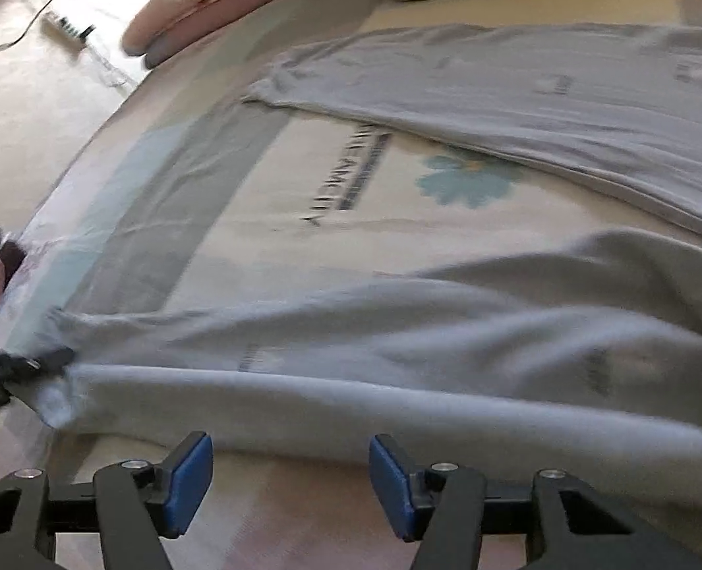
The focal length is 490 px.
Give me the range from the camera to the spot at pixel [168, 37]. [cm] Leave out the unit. 106.2
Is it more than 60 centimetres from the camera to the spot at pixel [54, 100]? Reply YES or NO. YES
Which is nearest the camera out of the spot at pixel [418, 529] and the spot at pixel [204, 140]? spot at pixel [418, 529]
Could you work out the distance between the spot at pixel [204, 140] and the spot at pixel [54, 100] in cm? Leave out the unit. 137.5
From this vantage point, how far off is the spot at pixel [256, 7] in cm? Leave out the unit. 88.7
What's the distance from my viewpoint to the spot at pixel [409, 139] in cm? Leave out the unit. 33.2
